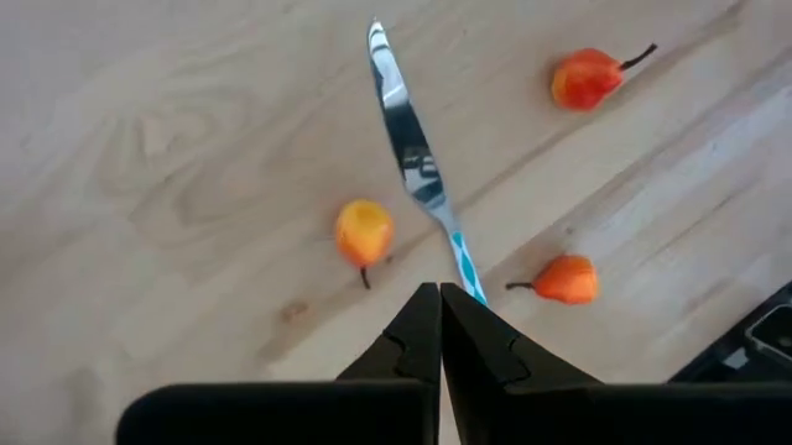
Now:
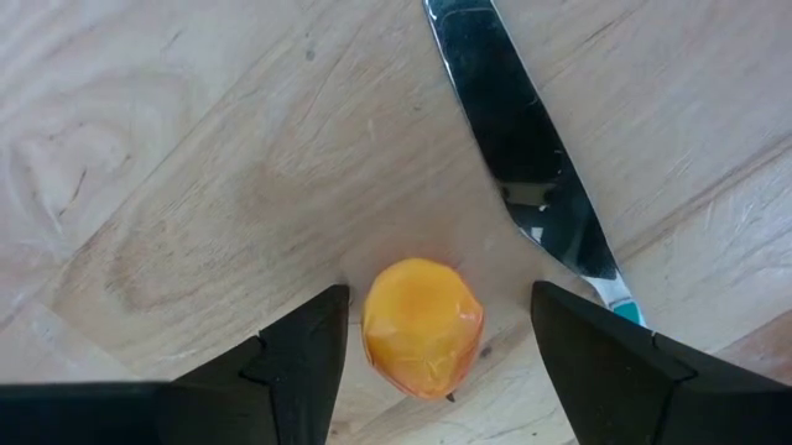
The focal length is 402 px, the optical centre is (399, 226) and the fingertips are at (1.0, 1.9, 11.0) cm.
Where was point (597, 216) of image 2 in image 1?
[442, 187]
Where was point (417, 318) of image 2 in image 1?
[363, 221]
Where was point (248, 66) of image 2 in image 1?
[289, 94]
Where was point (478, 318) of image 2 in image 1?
[388, 229]
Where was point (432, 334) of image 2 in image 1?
[369, 230]
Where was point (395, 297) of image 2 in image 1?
[353, 212]
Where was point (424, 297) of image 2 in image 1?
[367, 214]
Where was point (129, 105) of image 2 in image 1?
[217, 104]
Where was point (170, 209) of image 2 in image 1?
[226, 163]
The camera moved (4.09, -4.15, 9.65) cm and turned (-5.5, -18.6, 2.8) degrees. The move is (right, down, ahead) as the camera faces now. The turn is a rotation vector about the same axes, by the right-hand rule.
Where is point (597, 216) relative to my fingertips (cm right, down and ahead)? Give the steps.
Same point in image 1: (442, 187)
Lens distortion: small
Without the rotation = (442, 187) rotated by (5.5, 18.6, -2.8) degrees = (583, 136)
Shift in y = 136 - 216 = -80 px
Pixels from centre = 136 - 226 = -90 px
Depth = (focal length * move down - pixels from centre * move ahead) / shift = (402 * (-4.15) - (-90) * 9.65) / (-80) = (-1668.3 - (-868.5)) / (-80) = -799.8 / (-80) = 10.0 cm
Right of the camera = (x - centre x) * depth / focal length = (597 - 399) * 10.0 / 402 = 4.9 cm
Down from the camera = (y - centre y) * depth / focal length = (216 - 226) * 10.0 / 402 = -0.2 cm
Offset = (right, down, depth) - fingertips = (4.9, -0.2, 10.0) - (1.0, 1.9, 11.0) = (3.9, -2.1, -1.0) cm
Is that point where the fingertips would close? no
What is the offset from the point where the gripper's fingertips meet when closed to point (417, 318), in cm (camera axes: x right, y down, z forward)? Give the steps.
Same point in image 1: (363, 221)
Lens distortion: small
Without the rotation = (363, 221) rotated by (5.5, 18.6, -2.8) degrees = (494, 180)
Shift in y = 180 - 318 = -138 px
Pixels from centre = 180 - 226 = -46 px
Depth = (focal length * move down - pixels from centre * move ahead) / shift = (402 * (-4.15) - (-46) * 9.65) / (-138) = (-1668.3 - (-443.9)) / (-138) = -1224.4 / (-138) = 8.9 cm
Right of the camera = (x - centre x) * depth / focal length = (417 - 399) * 8.9 / 402 = 0.4 cm
Down from the camera = (y - centre y) * depth / focal length = (318 - 226) * 8.9 / 402 = 2.0 cm
Offset = (right, down, depth) - fingertips = (0.4, 2.0, 8.9) - (1.0, 1.9, 11.0) = (-0.6, 0.1, -2.1) cm
Is that point where the fingertips would close? yes
